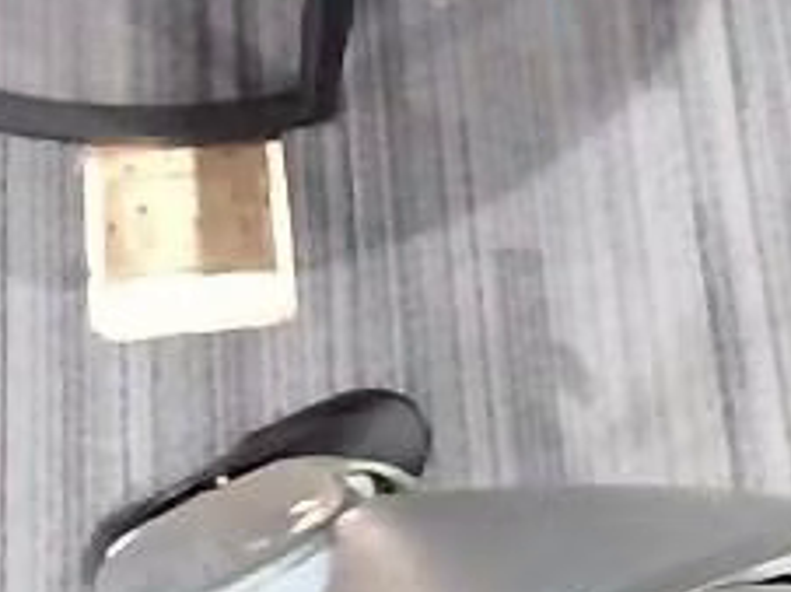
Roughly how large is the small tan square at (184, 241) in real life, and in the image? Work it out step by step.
Physical size ≈ 11.1 cm
Opposite edges: (84, 246), (291, 237)
Size in pixels = sqrt((291 - 84)^2 + (246 - 237)^2) = 207 px
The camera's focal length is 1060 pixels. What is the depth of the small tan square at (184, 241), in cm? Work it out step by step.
Distance = focal length * physical size / size in pixels = 1060 * 11.1 / 207 = 56.8 cm
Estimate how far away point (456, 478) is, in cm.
58.2
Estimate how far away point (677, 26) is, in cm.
64.8
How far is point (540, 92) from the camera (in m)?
0.628
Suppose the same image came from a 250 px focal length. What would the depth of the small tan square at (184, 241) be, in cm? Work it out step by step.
Distance = focal length * physical size / size in pixels = 250 * 11.1 / 207 = 13.4 cm
